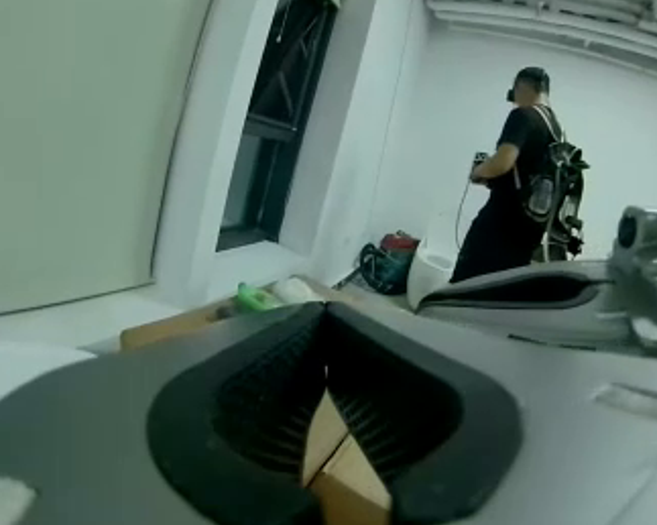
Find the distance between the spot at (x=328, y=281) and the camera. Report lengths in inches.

Approx. 89.4 in

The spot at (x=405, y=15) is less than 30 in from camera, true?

No

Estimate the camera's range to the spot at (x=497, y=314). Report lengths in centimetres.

Approx. 13.5 cm

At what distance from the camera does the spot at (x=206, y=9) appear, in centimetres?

Approx. 71.0 cm

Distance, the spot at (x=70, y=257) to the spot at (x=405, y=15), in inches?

Approx. 94.4 in

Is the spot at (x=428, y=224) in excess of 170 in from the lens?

No

